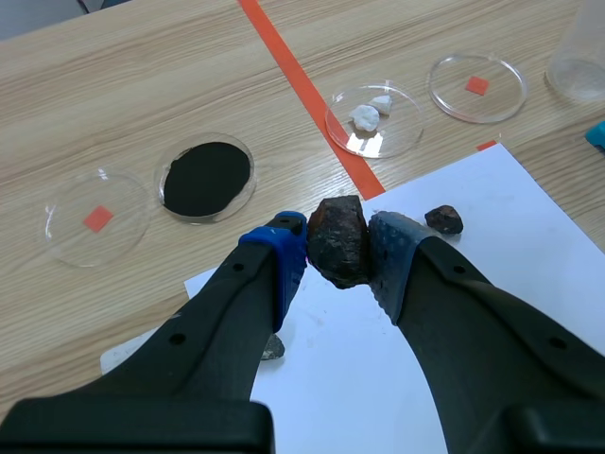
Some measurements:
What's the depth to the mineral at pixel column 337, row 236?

14.1 cm.

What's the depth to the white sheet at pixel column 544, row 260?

28.2 cm.

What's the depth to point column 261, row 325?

11.3 cm.

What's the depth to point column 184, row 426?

4.9 cm.

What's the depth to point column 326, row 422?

23.7 cm.

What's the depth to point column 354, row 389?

24.6 cm.

